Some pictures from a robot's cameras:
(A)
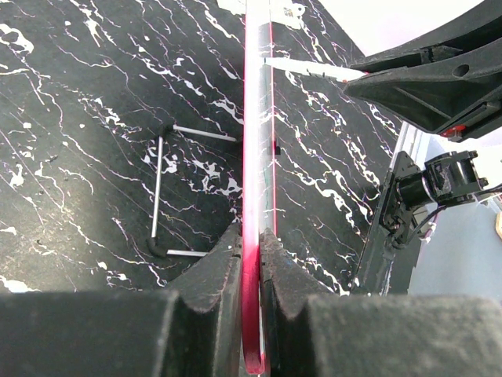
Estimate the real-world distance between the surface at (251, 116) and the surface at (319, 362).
12 centimetres
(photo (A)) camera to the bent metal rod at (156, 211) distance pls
37 centimetres
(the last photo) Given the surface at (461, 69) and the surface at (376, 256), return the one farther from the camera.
The surface at (376, 256)
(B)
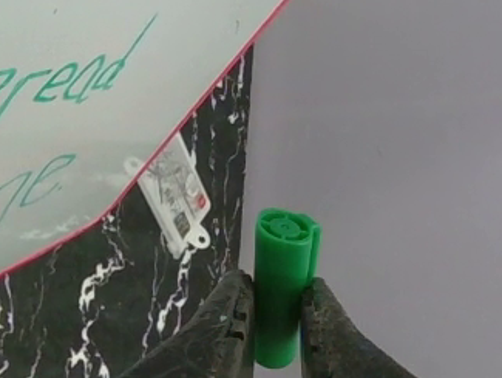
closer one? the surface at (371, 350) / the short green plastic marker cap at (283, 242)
The surface at (371, 350)
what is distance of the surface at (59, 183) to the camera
37 centimetres
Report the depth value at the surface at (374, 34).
78 centimetres
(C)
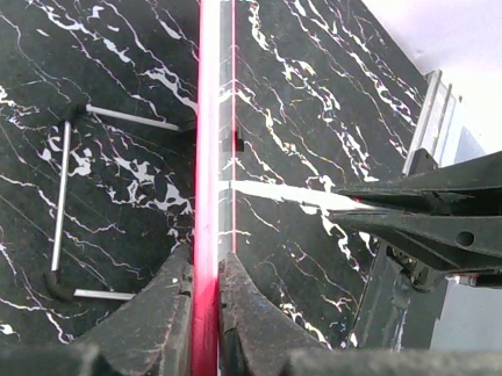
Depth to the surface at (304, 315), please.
49 centimetres
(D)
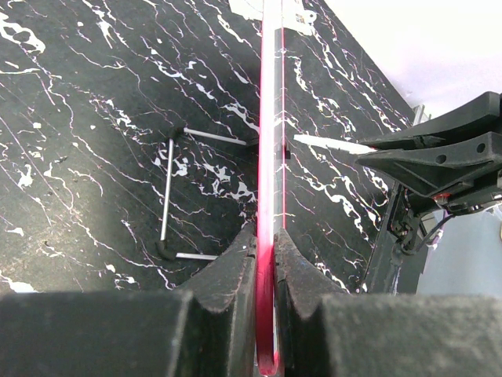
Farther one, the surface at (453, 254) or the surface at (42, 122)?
The surface at (453, 254)
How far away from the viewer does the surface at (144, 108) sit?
39 centimetres
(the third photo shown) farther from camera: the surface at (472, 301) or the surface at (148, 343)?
The surface at (472, 301)
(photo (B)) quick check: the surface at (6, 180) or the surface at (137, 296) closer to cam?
The surface at (6, 180)
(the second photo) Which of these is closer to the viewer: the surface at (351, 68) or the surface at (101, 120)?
The surface at (101, 120)
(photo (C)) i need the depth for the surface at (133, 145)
43 centimetres
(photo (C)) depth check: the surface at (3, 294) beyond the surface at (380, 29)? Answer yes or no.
No
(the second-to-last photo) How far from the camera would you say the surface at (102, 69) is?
43 centimetres
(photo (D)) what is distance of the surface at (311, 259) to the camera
47 centimetres
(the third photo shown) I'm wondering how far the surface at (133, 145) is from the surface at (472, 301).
52 centimetres
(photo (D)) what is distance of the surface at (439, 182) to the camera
30 centimetres
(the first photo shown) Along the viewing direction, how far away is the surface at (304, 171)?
52 centimetres
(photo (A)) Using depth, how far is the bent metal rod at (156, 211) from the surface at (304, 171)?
24 centimetres
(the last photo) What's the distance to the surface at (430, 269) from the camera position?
62 centimetres
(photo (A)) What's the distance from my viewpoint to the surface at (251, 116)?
14 centimetres
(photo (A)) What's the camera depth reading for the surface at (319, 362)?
3 centimetres
